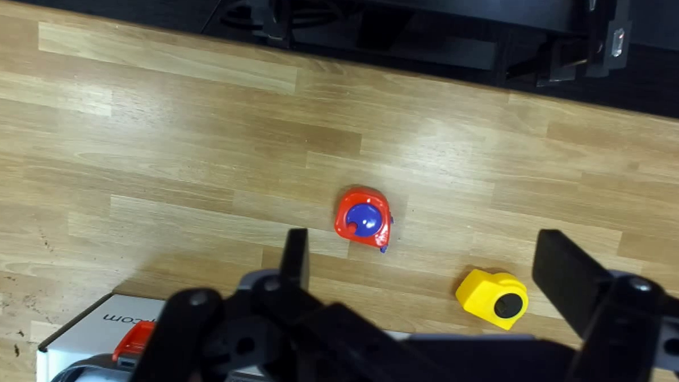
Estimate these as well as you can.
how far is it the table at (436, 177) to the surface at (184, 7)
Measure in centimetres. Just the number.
97.0
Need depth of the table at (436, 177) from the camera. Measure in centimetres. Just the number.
43.0
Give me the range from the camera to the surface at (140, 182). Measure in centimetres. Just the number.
44.2
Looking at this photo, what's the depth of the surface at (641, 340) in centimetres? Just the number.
8.6
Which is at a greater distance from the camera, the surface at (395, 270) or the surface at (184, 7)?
surface at (184, 7)
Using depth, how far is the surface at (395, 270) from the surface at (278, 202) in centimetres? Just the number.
14.7
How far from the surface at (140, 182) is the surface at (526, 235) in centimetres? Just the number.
41.1
